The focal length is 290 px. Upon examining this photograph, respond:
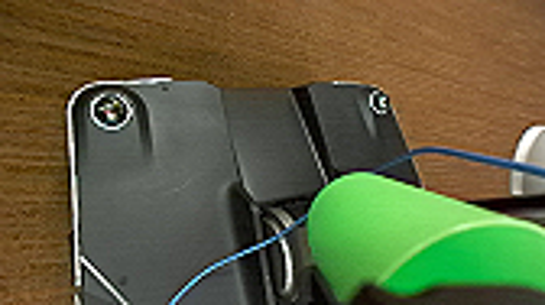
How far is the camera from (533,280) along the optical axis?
5.72 inches

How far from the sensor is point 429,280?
192mm

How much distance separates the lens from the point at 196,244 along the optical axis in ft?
1.33

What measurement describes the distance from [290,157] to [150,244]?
0.29 meters

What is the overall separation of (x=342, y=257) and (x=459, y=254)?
84 millimetres

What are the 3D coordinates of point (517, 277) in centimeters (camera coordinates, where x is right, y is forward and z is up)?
(12.6, 15.1, -6.4)

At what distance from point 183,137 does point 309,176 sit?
0.814ft

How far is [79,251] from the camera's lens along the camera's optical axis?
13.97 inches

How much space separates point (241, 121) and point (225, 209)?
0.18m

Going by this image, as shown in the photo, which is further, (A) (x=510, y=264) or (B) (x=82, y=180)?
(B) (x=82, y=180)

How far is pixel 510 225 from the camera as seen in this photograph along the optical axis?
0.438 feet

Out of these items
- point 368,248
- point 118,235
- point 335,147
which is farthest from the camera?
point 335,147

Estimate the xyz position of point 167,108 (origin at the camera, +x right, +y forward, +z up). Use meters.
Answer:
(-0.163, 0.455, 0.068)

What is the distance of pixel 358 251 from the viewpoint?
0.479 feet

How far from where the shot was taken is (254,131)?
1.813ft

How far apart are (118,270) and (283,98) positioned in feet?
1.38

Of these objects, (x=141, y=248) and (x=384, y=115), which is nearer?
(x=141, y=248)

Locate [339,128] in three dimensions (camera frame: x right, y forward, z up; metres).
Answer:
(0.135, 0.598, 0.050)

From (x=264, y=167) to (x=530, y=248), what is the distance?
1.345ft

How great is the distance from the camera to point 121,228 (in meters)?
0.38

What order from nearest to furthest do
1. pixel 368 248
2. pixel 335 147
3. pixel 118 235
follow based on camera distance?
pixel 368 248 → pixel 118 235 → pixel 335 147

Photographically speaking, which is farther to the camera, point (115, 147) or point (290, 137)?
point (290, 137)

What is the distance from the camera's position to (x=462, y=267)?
180 millimetres
